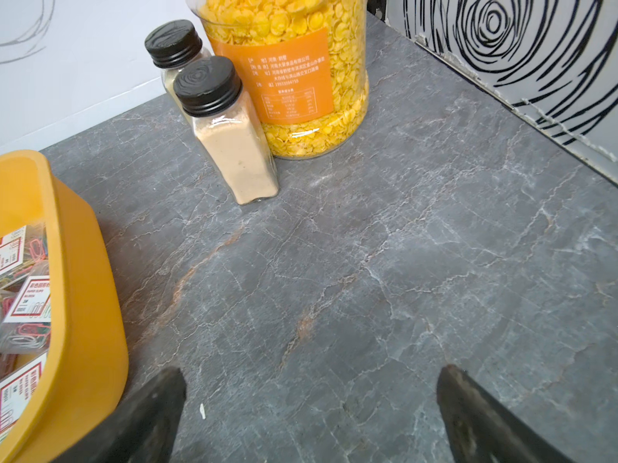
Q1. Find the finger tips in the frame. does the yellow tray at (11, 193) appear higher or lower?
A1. higher

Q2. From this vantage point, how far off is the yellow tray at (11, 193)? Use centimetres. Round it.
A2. 24

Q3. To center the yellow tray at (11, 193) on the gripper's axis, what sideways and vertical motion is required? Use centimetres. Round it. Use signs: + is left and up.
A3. 28, 1

